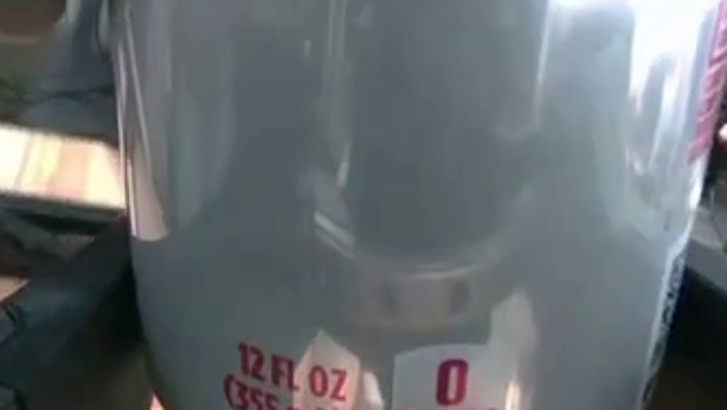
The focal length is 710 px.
- Under 3 centimeters from the camera, the point at x=303, y=207? (yes/no)
= No
- From the point at x=585, y=158, how far is the point at x=303, y=207? Measure in cm.
= 2.6
- Calculate the distance from the point at x=541, y=196 to the point at x=185, y=233. Measure in cm.
= 3.5
- Need depth of the point at x=327, y=314 from the camera. Measure in cm.
= 6.9
- how far between the point at x=655, y=332 and the point at x=476, y=349
Measure in cm.
= 2.4
